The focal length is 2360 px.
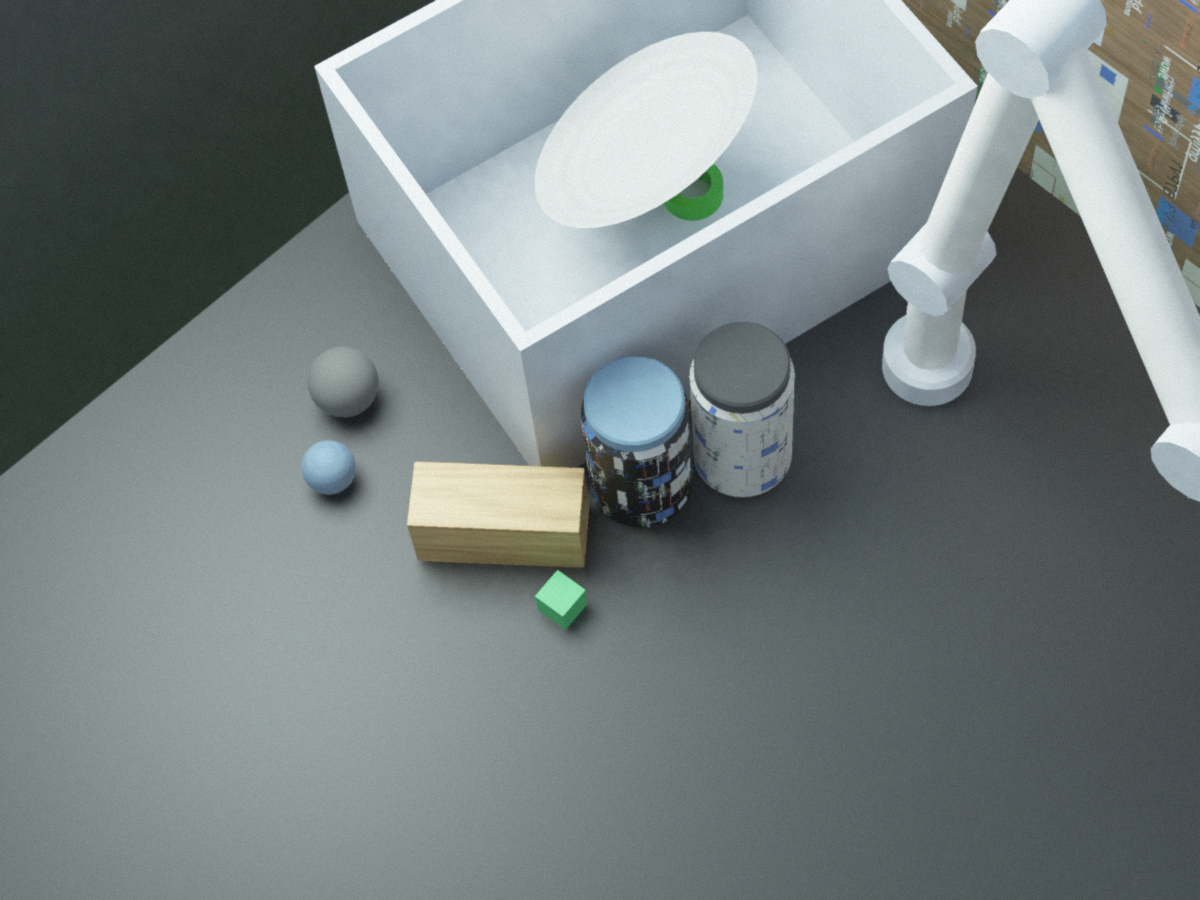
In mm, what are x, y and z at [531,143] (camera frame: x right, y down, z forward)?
(-58, -262, 2018)

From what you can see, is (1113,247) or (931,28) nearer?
(1113,247)

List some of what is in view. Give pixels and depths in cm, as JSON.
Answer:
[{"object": "cube", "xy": [561, 600], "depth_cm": 179.8}]

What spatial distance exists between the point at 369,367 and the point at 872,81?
0.464m

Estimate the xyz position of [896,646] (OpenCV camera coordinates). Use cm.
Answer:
(22.5, 14.9, 179.4)

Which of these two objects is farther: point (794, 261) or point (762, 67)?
point (762, 67)

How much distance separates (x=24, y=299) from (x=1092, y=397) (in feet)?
3.315

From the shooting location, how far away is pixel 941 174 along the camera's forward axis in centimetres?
183.9

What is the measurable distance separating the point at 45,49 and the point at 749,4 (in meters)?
0.608

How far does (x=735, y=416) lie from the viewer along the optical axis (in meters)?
1.738

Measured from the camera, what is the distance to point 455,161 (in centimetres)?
198.7

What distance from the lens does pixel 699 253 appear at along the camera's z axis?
171.5 centimetres

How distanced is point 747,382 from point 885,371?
0.196m

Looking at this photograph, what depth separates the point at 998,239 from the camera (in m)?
1.952

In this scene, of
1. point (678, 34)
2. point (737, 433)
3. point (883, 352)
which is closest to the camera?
point (737, 433)

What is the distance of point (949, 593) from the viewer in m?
1.812

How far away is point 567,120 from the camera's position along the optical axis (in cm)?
191.6

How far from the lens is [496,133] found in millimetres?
1989
